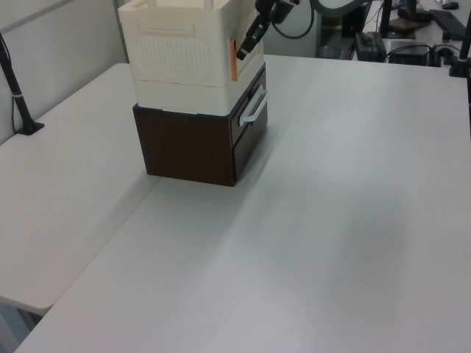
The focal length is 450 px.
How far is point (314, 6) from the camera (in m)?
0.85
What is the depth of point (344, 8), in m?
0.83
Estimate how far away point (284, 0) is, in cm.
93.7
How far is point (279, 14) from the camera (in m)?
0.97
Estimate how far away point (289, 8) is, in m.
0.97
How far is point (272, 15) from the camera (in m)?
0.97
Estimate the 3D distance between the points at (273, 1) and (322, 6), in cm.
15.3
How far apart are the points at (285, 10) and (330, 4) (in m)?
0.16
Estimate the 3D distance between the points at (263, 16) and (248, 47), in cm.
8.2
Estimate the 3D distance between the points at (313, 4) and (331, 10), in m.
0.04
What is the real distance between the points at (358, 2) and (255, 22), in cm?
26.0
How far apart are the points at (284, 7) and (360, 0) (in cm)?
19.2
